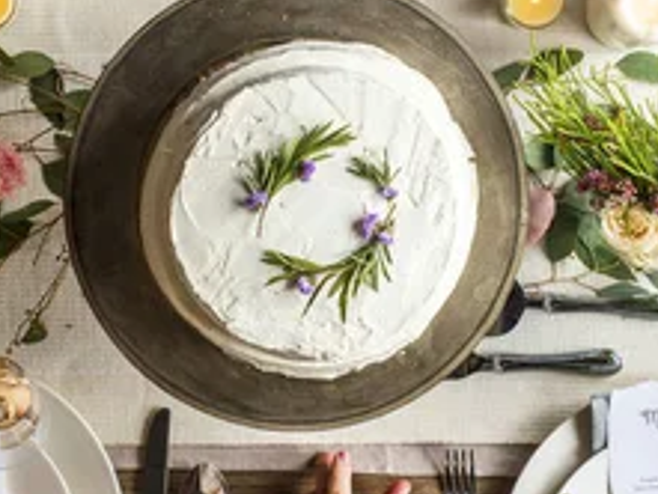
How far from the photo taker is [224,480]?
166 centimetres

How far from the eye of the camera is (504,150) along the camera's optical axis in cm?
142

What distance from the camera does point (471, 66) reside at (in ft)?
4.69

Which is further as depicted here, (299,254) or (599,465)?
(599,465)

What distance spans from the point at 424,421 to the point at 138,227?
447mm

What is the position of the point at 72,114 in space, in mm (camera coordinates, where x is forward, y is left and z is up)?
(1625, 297, 154)

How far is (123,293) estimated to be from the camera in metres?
1.42

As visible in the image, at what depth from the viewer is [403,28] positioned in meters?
1.43

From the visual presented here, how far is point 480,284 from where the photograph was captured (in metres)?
1.42

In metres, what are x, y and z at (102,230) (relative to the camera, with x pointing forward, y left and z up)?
(1.42, 0.23, 0.02)

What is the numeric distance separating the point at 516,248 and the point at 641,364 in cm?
33

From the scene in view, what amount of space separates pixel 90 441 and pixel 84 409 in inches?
1.9

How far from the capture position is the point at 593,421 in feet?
5.36

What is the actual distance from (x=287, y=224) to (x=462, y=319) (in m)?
0.23

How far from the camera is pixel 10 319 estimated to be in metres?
1.64

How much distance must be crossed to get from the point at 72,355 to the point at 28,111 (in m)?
0.29

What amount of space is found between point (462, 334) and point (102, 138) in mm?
414

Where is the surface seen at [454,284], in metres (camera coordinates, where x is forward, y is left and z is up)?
(1.38, -0.12, -0.04)

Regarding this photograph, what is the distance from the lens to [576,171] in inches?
61.1
